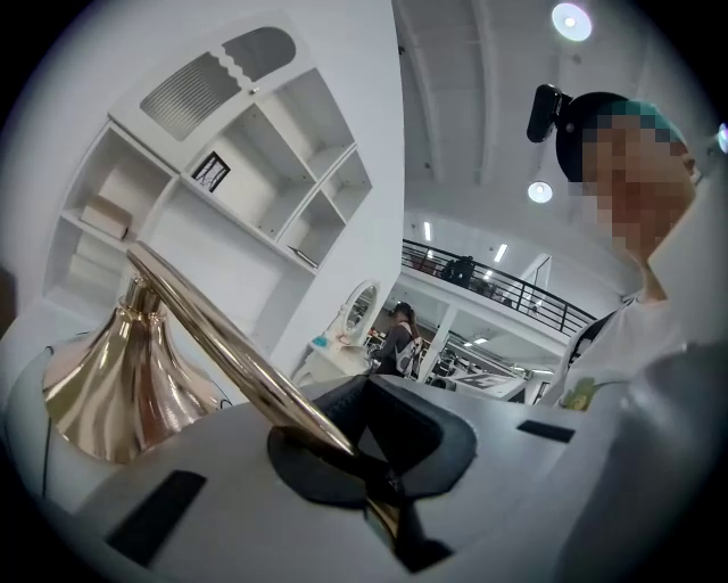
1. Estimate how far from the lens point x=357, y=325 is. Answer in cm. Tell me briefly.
Point x=357, y=325 is at a depth of 209.5 cm.
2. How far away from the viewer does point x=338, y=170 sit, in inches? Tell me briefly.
From the lens, point x=338, y=170 is about 35.9 in away.
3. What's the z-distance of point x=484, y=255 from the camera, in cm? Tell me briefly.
Point x=484, y=255 appears at a camera distance of 478.2 cm.
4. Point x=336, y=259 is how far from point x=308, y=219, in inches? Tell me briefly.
From point x=308, y=219 to point x=336, y=259 it is 16.4 in.
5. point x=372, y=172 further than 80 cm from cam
yes
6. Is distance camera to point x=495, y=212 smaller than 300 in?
yes
